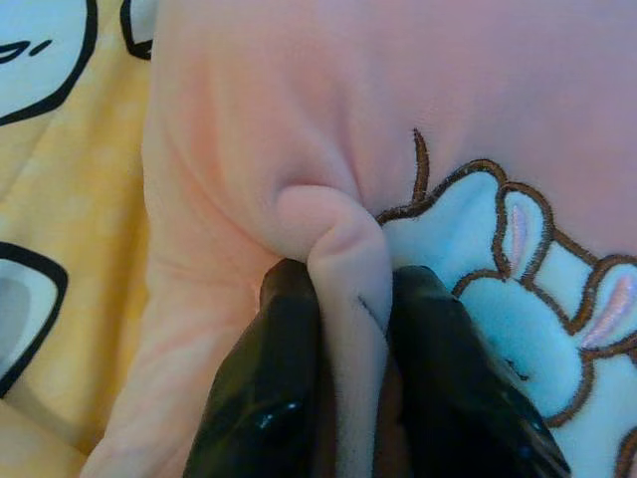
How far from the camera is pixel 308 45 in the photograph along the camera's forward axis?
8.0 centimetres

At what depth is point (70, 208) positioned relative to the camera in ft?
0.428

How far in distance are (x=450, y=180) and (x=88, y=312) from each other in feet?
0.352

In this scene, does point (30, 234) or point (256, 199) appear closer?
point (256, 199)

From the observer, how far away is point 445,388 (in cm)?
6.0

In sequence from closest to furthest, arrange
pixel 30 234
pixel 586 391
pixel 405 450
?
pixel 405 450 → pixel 586 391 → pixel 30 234

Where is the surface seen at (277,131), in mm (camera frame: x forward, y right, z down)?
(84, -10, -23)

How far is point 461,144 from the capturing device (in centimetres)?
9.3

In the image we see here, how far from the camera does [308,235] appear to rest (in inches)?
3.26

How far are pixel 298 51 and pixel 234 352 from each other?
0.058 metres

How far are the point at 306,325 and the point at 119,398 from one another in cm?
6.4

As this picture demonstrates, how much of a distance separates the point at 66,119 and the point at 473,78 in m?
0.127

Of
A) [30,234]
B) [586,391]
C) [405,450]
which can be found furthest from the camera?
[30,234]

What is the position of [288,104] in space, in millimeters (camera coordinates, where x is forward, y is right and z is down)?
(83, -7, -28)

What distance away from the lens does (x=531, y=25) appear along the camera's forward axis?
0.285 feet

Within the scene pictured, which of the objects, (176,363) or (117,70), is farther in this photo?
(117,70)

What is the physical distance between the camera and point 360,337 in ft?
0.229

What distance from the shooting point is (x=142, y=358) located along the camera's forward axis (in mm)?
103

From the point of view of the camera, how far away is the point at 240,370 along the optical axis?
62 millimetres

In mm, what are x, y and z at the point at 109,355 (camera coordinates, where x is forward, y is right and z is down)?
(118, -63, 33)

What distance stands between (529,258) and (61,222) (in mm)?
135

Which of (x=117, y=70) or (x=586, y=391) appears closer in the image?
(x=586, y=391)

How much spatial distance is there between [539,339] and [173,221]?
0.308ft
